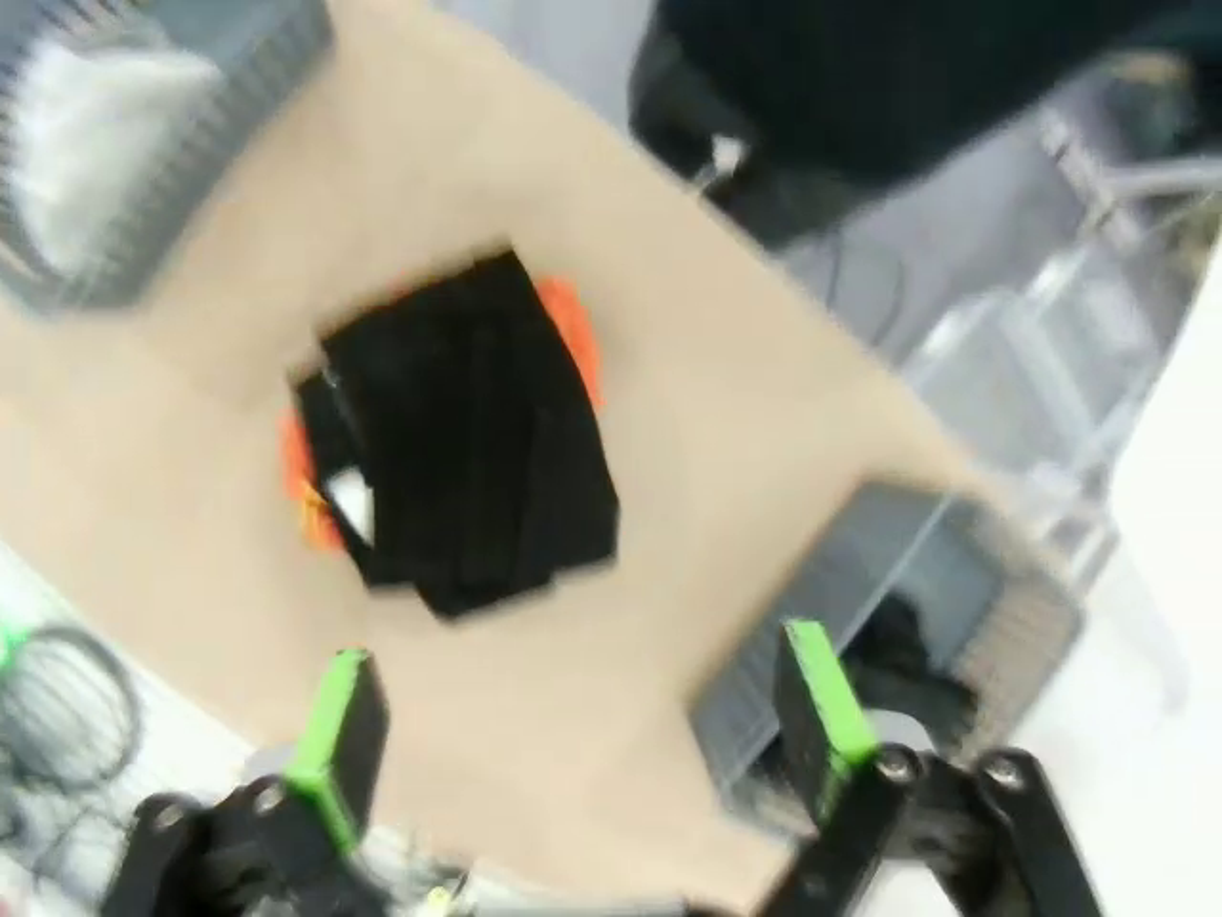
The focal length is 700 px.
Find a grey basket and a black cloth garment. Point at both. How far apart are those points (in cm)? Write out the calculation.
Grey basket: pixel (264, 42), depth ≈ 34.4 cm
Black cloth garment: pixel (447, 392), depth ≈ 37.9 cm
Offset across the image ≈ 26.5 cm
Depth offset = 37.9 - 34.4 = 3.5 cm
Total distance = √(offset across the image² + depth offset²) = √(26.5² + 3.5²) = 26.7 cm
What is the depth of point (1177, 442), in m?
0.646
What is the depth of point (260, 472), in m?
0.490
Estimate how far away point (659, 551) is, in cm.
54.9
